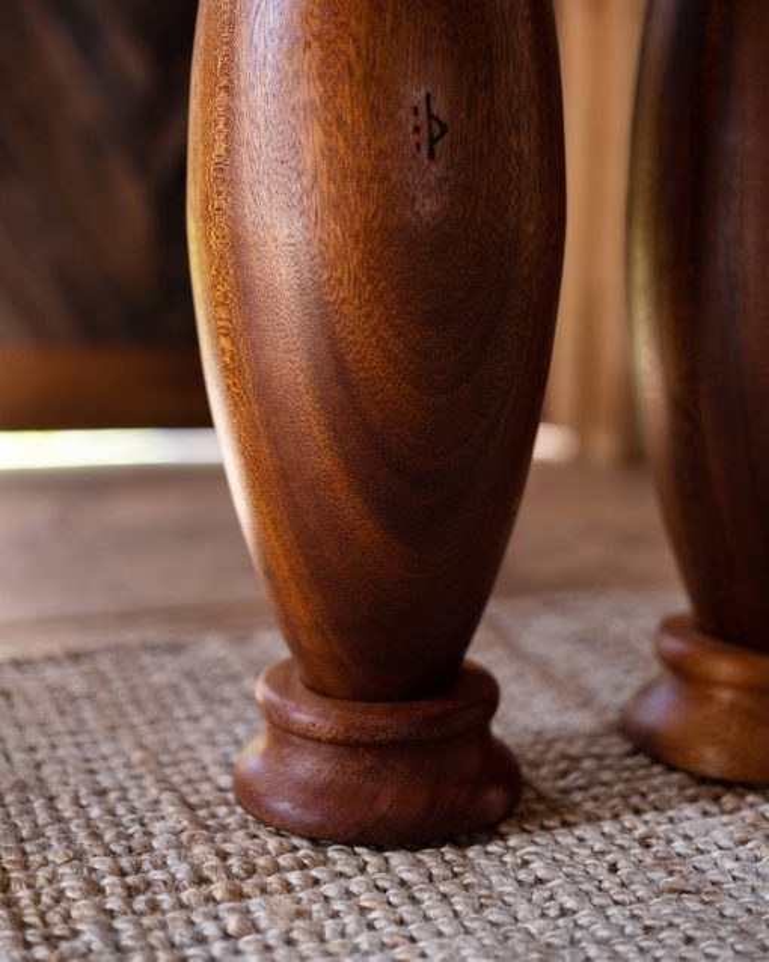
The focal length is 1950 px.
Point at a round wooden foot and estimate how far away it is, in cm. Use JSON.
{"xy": [377, 762], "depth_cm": 78.4}
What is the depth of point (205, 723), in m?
0.92
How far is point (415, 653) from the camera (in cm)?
78.2
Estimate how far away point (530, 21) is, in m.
0.73
